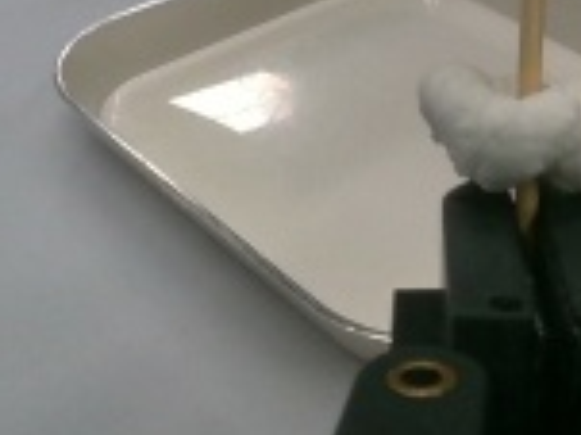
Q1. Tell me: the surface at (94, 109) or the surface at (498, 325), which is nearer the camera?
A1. Should be the surface at (498, 325).

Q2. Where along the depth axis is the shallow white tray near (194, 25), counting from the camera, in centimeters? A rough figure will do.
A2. Looks like 26 centimeters.

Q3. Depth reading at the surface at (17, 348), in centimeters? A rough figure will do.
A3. 19 centimeters, roughly.

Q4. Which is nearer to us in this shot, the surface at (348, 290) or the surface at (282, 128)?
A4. I'd say the surface at (348, 290).

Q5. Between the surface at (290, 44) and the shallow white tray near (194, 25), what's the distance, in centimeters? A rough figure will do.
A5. Somewhere around 3 centimeters.

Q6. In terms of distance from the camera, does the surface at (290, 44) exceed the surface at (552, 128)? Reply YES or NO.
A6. YES.

